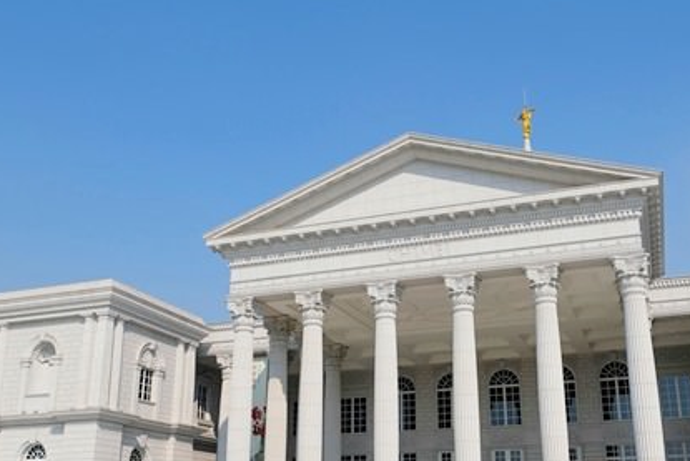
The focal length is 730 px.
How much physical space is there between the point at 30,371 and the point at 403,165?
67.9ft

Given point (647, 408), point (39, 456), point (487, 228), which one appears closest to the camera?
point (647, 408)

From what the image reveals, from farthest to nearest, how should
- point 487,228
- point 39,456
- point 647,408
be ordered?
1. point 39,456
2. point 487,228
3. point 647,408

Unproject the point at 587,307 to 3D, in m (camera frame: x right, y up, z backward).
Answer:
(11.01, -3.45, -32.14)

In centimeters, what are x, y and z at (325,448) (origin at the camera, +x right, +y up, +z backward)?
(-93, -1010, -3323)

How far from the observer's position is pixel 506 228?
2639 centimetres

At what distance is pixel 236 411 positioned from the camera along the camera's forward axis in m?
28.5

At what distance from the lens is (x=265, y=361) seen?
36868 millimetres

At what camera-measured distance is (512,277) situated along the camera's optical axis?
90.6 ft

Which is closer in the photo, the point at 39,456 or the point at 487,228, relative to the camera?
the point at 487,228

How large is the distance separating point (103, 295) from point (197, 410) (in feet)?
31.8

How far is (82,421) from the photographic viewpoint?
32.8 metres

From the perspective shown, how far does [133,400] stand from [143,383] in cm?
123

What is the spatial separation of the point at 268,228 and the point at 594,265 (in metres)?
13.0

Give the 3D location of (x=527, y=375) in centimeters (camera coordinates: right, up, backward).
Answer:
(960, -758, -3719)

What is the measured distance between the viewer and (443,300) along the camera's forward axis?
105 feet

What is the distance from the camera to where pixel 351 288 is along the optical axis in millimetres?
28305

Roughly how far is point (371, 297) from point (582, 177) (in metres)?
8.99

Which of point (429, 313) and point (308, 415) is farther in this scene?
point (429, 313)

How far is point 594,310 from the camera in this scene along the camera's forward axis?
107 feet

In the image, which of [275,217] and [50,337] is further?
[50,337]

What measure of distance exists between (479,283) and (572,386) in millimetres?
13385

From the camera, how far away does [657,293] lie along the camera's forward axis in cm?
3202
